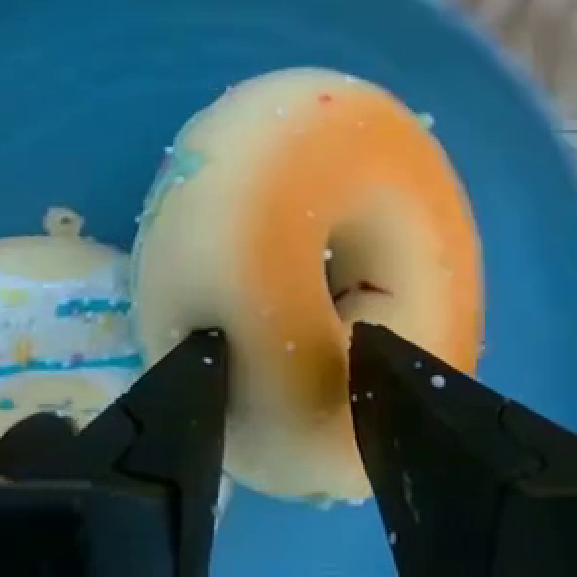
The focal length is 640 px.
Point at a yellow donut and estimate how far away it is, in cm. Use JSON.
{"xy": [307, 226], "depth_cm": 11.7}
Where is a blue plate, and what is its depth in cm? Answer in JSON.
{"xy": [6, 112], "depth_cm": 12.5}
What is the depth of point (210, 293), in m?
0.11
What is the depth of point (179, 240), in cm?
11.5
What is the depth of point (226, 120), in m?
0.12
